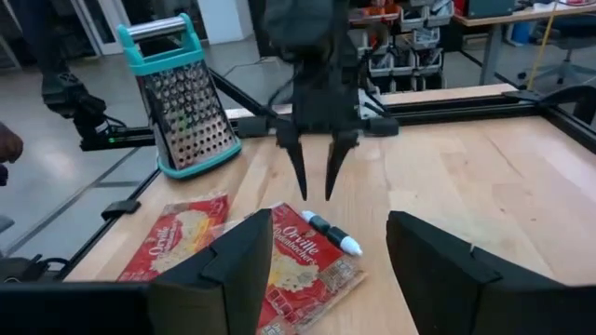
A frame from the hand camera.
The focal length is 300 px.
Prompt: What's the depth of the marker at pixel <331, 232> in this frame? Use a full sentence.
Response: The scene depth at the marker at pixel <331, 232> is 36.3 cm.

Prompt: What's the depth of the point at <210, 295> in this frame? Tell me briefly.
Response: The scene depth at the point at <210, 295> is 5.3 cm.

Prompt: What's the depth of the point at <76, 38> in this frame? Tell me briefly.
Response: The scene depth at the point at <76, 38> is 499.6 cm.

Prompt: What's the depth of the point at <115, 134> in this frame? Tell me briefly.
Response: The scene depth at the point at <115, 134> is 74.8 cm.

